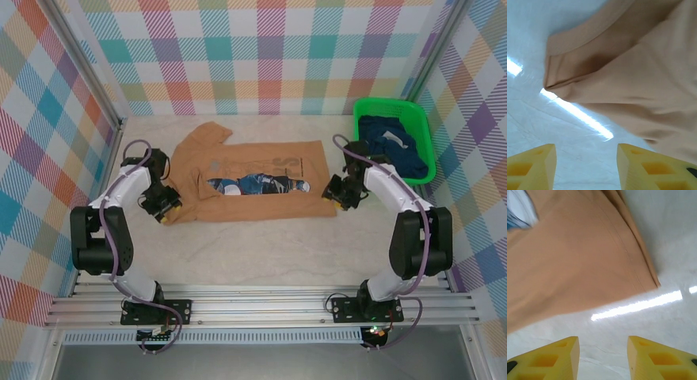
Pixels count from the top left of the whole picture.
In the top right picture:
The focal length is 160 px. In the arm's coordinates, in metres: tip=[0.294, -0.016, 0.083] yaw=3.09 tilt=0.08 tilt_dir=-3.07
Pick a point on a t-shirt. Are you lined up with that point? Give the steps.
T-shirt: at (654, 73)
Where the gripper would land: (580, 104)
Offset right in the picture ≈ 0.056 m
Offset up in the picture ≈ 0.030 m
Picture right, in the arm's axes = (cos(yaw), sin(yaw)) = (cos(3.09), sin(3.09)) = (-0.999, 0.052)
Picture up, in the arm's axes = (-sin(yaw), cos(yaw)) = (-0.052, -0.999)
Move = offset right × picture right + offset up × picture up = 0.056 × (-0.999, 0.052) + 0.030 × (-0.052, -0.999) = (-0.058, -0.027) m
Target = tip + move = (0.294, -0.016) + (-0.058, -0.027) = (0.236, -0.043) m
Distance to move = √((-0.058)² + (-0.027)²) = 0.064 m
Lined up (within 0.02 m)? 0.064 ≥ 0.02, so no
